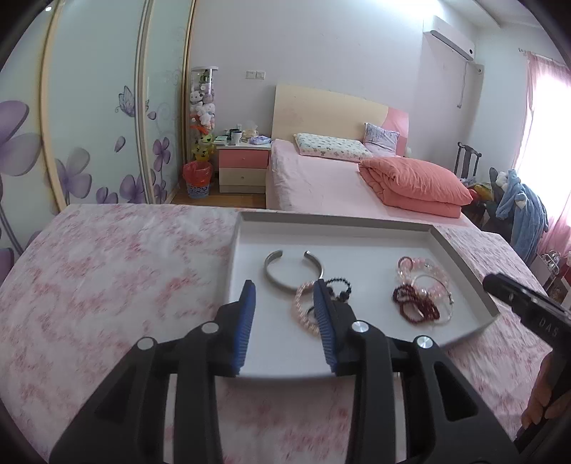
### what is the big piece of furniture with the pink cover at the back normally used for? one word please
sleeping

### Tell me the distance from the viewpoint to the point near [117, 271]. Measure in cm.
20.8

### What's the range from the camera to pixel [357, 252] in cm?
29.1

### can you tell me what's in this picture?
a black gripper reaches over a white tray holding a few bracelets on a patterned surface, with a pink bed in the background.

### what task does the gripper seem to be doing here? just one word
sorting

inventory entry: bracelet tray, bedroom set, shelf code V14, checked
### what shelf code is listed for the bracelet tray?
the shelf code listed is V14.

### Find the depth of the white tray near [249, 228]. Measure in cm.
28.8

